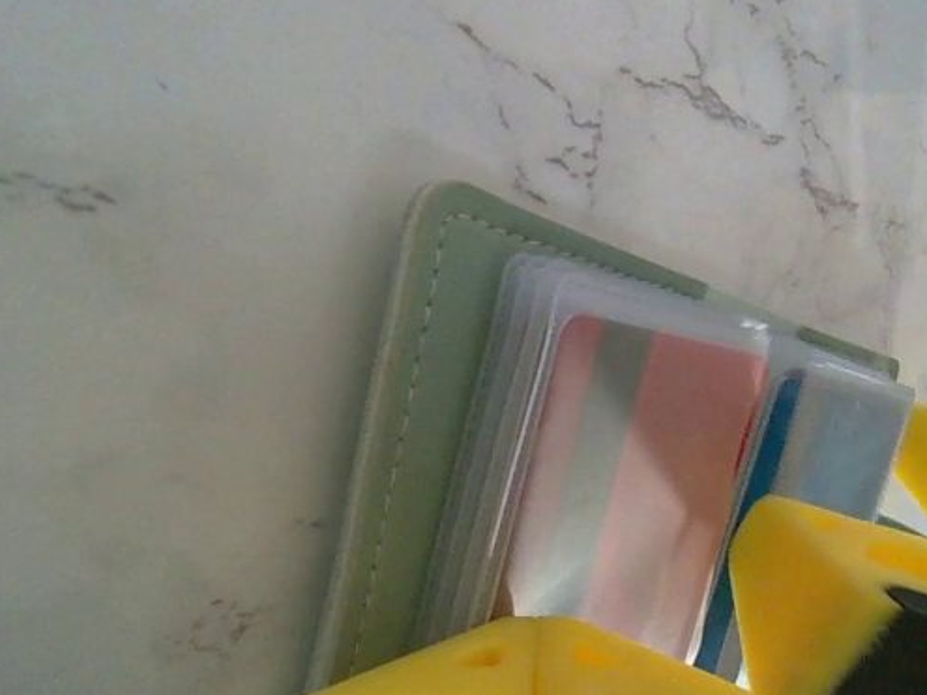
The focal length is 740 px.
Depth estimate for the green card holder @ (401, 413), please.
8.3 centimeters.
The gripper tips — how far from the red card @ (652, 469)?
3.0 centimeters.
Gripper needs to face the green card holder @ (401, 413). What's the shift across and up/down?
Left 1.5 centimeters, up 3.3 centimeters.
